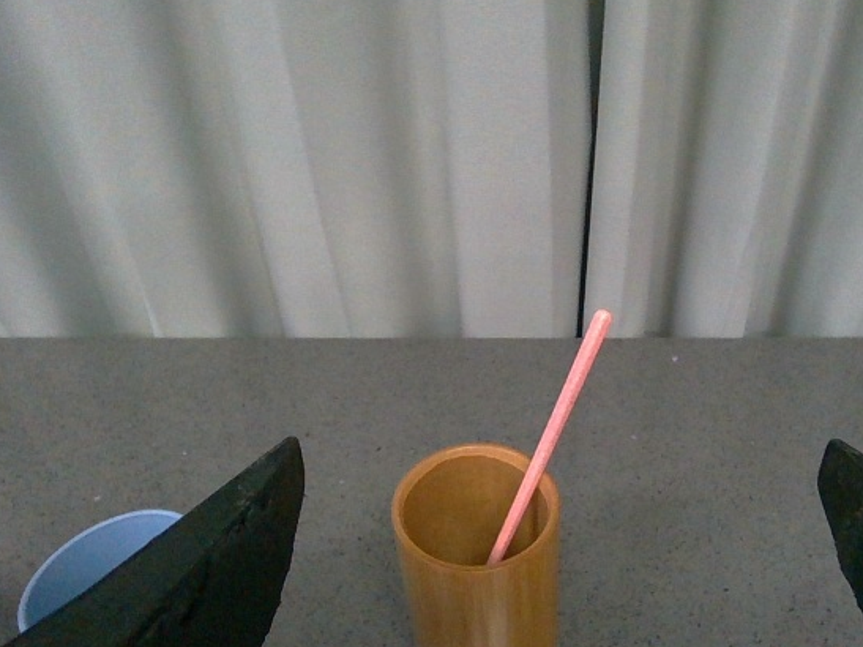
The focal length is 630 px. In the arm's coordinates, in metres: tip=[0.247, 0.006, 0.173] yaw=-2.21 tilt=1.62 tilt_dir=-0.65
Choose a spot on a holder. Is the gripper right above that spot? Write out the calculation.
Holder: at (474, 568)
Spot straight below the gripper: below the image
Offset right in the image ≈ -0.024 m
Offset up in the image ≈ 0.114 m
Image right, in the arm's axes = (cos(yaw), sin(yaw)) = (cos(-2.21), sin(-2.21)) = (-0.597, -0.803)
Image up, in the arm's axes = (-sin(yaw), cos(yaw)) = (0.803, -0.597)
Move = offset right * image right + offset up * image up = -0.024 * (-0.597, -0.803) + 0.114 * (0.803, -0.597) = (0.106, -0.049) m
Goal = tip + move = (0.247, 0.006) + (0.106, -0.049) = (0.353, -0.043) m
Length of the move = sqrt(0.106^2 + (-0.049)^2) = 0.117 m
Lined up (within 0.02 m)? 0.117 >= 0.02, so no
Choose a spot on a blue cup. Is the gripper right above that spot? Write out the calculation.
Blue cup: at (81, 562)
Spot straight below the gripper: below the image
Offset right in the image ≈ -0.230 m
Offset up in the image ≈ 0.150 m
Image right, in the arm's axes = (cos(yaw), sin(yaw)) = (cos(-2.21), sin(-2.21)) = (-0.597, -0.803)
Image up, in the arm's axes = (-sin(yaw), cos(yaw)) = (0.803, -0.597)
Move = offset right * image right + offset up * image up = -0.230 * (-0.597, -0.803) + 0.150 * (0.803, -0.597) = (0.258, 0.095) m
Goal = tip + move = (0.247, 0.006) + (0.258, 0.095) = (0.505, 0.101) m
Length of the move = sqrt(0.258^2 + 0.095^2) = 0.275 m
Lined up (within 0.02 m)? 0.275 >= 0.02, so no
